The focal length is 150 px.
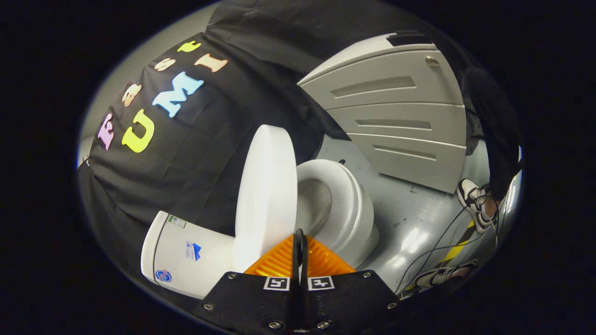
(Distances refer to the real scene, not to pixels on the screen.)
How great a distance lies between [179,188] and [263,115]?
93.0cm

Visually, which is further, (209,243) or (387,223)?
(387,223)

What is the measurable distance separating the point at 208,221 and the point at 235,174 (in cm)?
51.2

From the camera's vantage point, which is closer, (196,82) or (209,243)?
(209,243)

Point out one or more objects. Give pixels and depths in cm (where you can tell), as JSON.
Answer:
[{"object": "pale grey cabinet", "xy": [396, 121]}, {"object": "grey floor", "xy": [409, 223], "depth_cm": 49.4}, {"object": "toilet lid", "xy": [266, 190]}, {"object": "toilet seat", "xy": [342, 204]}, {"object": "cistern", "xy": [186, 253]}, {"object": "bowl", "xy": [316, 204]}]

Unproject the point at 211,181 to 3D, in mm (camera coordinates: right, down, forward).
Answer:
(-674, 100, 962)

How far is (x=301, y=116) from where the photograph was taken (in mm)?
1294

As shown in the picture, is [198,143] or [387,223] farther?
[198,143]

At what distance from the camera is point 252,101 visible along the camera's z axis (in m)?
1.026

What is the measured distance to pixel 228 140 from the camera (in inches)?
39.11

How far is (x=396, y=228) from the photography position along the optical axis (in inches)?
20.63

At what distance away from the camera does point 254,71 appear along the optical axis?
905mm

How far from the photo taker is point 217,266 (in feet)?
0.958

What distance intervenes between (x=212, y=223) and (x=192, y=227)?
72.8 centimetres

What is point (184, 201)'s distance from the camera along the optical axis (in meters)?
0.842

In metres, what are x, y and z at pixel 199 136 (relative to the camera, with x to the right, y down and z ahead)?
(-0.735, -0.274, 0.862)

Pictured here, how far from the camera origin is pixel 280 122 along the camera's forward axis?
1.198 metres

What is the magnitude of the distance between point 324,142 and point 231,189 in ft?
3.117
